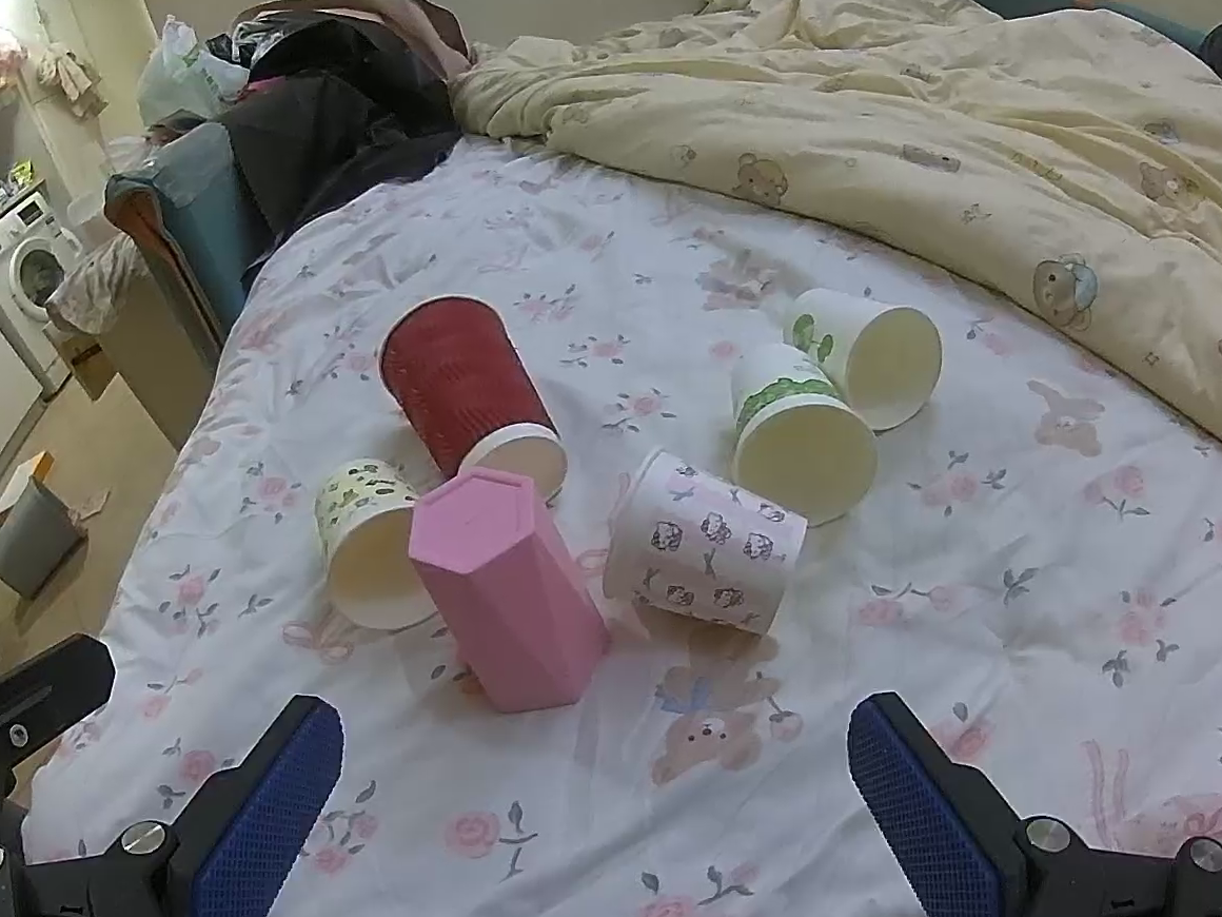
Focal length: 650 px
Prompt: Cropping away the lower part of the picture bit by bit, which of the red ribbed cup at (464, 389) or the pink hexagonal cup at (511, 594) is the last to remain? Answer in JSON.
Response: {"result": "the red ribbed cup"}

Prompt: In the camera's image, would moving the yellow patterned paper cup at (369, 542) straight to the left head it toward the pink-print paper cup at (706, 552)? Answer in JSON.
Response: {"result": "no"}

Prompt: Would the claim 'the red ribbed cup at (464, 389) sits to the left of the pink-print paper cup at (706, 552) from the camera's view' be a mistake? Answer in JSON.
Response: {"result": "no"}

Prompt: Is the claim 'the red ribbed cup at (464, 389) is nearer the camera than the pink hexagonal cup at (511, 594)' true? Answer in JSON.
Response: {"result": "no"}

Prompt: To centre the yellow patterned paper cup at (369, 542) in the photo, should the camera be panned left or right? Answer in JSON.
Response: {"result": "left"}

